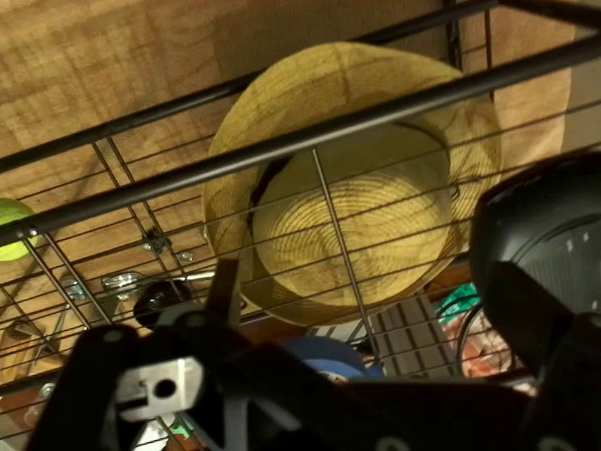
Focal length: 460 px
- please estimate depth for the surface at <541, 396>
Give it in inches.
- 3.2 in
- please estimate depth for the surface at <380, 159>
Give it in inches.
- 15.9 in
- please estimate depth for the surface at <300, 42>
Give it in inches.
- 21.5 in
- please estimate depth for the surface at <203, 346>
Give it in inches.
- 4.1 in
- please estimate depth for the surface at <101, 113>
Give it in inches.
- 22.2 in
